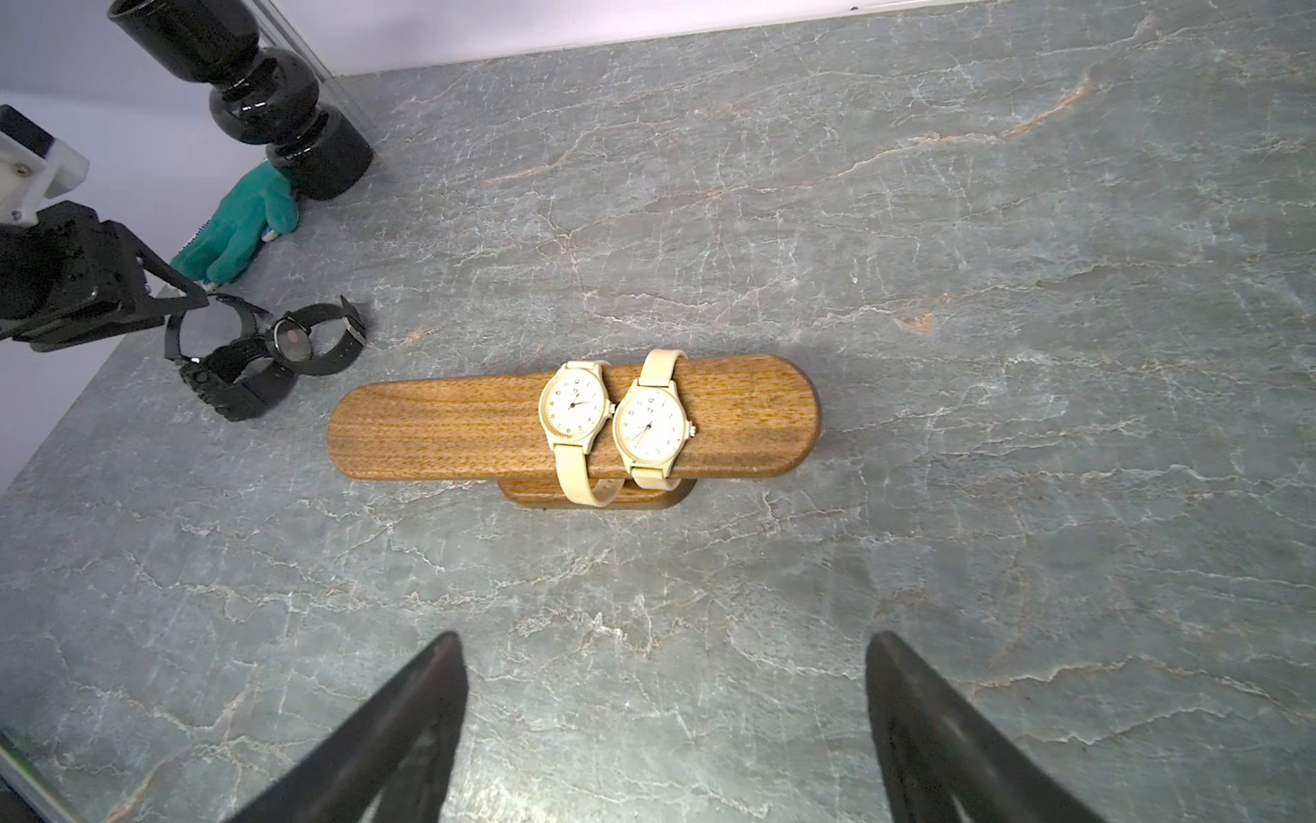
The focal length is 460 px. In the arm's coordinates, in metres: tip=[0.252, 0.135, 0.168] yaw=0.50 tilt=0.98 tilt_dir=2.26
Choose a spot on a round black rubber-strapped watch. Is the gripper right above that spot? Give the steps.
Round black rubber-strapped watch: pixel (295, 355)
Going straight down, the gripper lands at: (745, 666)
Error right in the image ~ -0.359 m
Error up in the image ~ 0.211 m
Image right, in the arm's axes = (cos(yaw), sin(yaw)) = (cos(0.50), sin(0.50)) = (0.878, 0.479)
Image up, in the arm's axes = (-sin(yaw), cos(yaw)) = (-0.479, 0.878)
Move = error right * image right + error up * image up = -0.359 * (0.878, 0.479) + 0.211 * (-0.479, 0.878) = (-0.416, 0.013) m
Goal = tip + move = (0.252, 0.135) + (-0.416, 0.013) = (-0.164, 0.148) m
Length of the move = sqrt((-0.416)**2 + 0.013**2) = 0.416 m
Lined up (within 0.02 m)? 0.416 >= 0.02, so no
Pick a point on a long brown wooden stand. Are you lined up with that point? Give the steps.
Long brown wooden stand: pixel (418, 430)
Going straight down, the gripper lands at: (745, 666)
Error right in the image ~ -0.149 m
Error up in the image ~ 0.096 m
Image right, in the arm's axes = (cos(yaw), sin(yaw)) = (cos(0.50), sin(0.50)) = (0.878, 0.479)
Image up, in the arm's axes = (-sin(yaw), cos(yaw)) = (-0.479, 0.878)
Move = error right * image right + error up * image up = -0.149 * (0.878, 0.479) + 0.096 * (-0.479, 0.878) = (-0.177, 0.013) m
Goal = tip + move = (0.252, 0.135) + (-0.177, 0.013) = (0.075, 0.148) m
Length of the move = sqrt((-0.177)**2 + 0.013**2) = 0.177 m
Lined up (within 0.02 m)? 0.177 >= 0.02, so no
